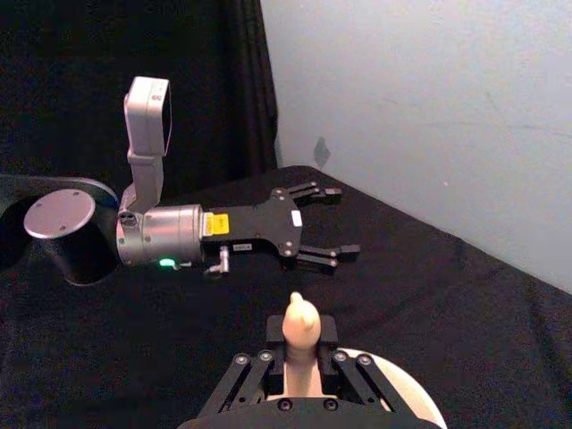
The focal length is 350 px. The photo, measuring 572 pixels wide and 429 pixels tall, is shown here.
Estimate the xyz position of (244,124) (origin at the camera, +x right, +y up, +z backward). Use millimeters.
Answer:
(-104, 239, -933)

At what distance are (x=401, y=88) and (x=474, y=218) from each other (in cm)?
22.5

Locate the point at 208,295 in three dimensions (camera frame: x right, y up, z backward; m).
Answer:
(-0.098, -0.105, -0.459)

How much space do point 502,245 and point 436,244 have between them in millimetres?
83

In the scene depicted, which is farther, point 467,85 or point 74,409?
point 467,85

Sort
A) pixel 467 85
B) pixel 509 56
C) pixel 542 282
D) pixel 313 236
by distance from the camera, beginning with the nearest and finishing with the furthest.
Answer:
1. pixel 509 56
2. pixel 542 282
3. pixel 467 85
4. pixel 313 236

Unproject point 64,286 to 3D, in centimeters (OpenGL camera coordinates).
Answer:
(-30.4, -10.0, -48.5)

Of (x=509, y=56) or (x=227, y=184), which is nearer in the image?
(x=509, y=56)

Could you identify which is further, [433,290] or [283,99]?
[283,99]

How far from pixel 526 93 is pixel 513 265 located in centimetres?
21.9

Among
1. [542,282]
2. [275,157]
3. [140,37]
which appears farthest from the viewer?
[275,157]

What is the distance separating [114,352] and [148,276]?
0.464 ft

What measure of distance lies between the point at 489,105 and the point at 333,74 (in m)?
0.325

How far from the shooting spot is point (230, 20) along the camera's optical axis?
840mm

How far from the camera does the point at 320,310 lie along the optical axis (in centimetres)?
41.8

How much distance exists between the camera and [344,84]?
2.167 ft

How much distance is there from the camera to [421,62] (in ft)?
1.631

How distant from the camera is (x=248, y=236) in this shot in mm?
333

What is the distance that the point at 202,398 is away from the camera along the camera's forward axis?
32.3 cm

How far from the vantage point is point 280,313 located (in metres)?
0.418

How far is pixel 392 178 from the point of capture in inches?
24.42

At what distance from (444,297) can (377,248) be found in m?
0.127

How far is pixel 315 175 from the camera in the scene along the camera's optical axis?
80.2 centimetres
